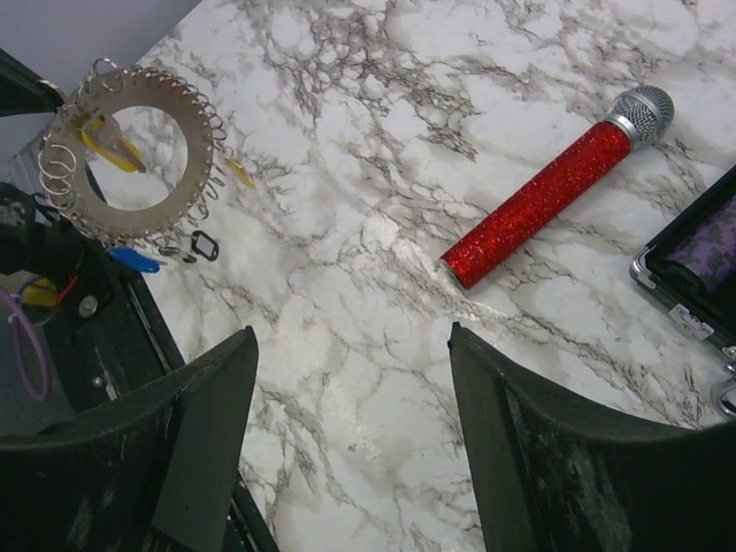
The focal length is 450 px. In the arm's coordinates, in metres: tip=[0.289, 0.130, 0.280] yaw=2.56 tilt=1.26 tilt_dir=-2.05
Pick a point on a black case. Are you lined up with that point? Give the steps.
Black case: pixel (704, 315)
Where the gripper would land, going straight down: (463, 408)
Gap right in the picture ≈ 0.179 m
Gap up in the picture ≈ 0.052 m
Picture right, in the arm's axes = (cos(yaw), sin(yaw)) = (cos(2.56), sin(2.56)) = (-0.836, 0.549)
Picture up, in the arm's axes = (-sin(yaw), cos(yaw)) = (-0.549, -0.836)
Move = gap right × picture right + gap up × picture up = 0.179 × (-0.836, 0.549) + 0.052 × (-0.549, -0.836) = (-0.178, 0.055) m
Target = tip + move = (0.289, 0.130) + (-0.178, 0.055) = (0.111, 0.185) m
Distance to move = √((-0.178)² + 0.055²) = 0.186 m
Lined up (within 0.02 m)? 0.186 ≥ 0.02, so no
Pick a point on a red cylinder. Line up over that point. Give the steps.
Red cylinder: pixel (599, 150)
Where the gripper would land, going straight down: (463, 408)
Gap right in the picture ≈ 0.137 m
Gap up in the picture ≈ 0.199 m
Picture right, in the arm's axes = (cos(yaw), sin(yaw)) = (cos(2.56), sin(2.56)) = (-0.836, 0.549)
Picture up, in the arm's axes = (-sin(yaw), cos(yaw)) = (-0.549, -0.836)
Move = gap right × picture right + gap up × picture up = 0.137 × (-0.836, 0.549) + 0.199 × (-0.549, -0.836) = (-0.224, -0.091) m
Target = tip + move = (0.289, 0.130) + (-0.224, -0.091) = (0.065, 0.039) m
Distance to move = √((-0.224)² + (-0.091)²) = 0.242 m
Lined up already (within 0.02 m)? 0.242 ≥ 0.02, so no
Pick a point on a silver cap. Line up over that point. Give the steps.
Silver cap: pixel (642, 112)
Where the gripper would land, going straight down: (463, 408)
Gap right in the picture ≈ 0.173 m
Gap up in the picture ≈ 0.221 m
Picture right, in the arm's axes = (cos(yaw), sin(yaw)) = (cos(2.56), sin(2.56)) = (-0.836, 0.549)
Picture up, in the arm's axes = (-sin(yaw), cos(yaw)) = (-0.549, -0.836)
Move = gap right × picture right + gap up × picture up = 0.173 × (-0.836, 0.549) + 0.221 × (-0.549, -0.836) = (-0.266, -0.090) m
Target = tip + move = (0.289, 0.130) + (-0.266, -0.090) = (0.023, 0.040) m
Distance to move = √((-0.266)² + (-0.090)²) = 0.281 m
Lined up already (within 0.02 m)? 0.281 ≥ 0.02, so no
